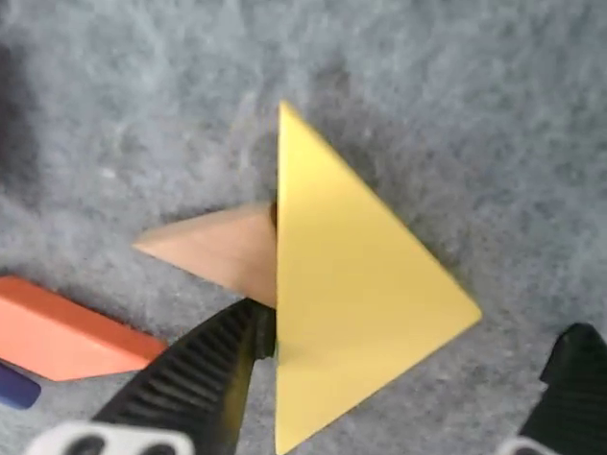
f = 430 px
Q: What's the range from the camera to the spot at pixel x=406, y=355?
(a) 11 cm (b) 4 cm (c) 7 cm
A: a
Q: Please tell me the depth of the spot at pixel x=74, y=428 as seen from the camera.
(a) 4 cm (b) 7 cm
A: b
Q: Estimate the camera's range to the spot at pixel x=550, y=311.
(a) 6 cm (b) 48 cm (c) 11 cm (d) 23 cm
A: c
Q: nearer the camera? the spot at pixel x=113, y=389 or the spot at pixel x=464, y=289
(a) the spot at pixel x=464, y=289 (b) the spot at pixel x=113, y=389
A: a
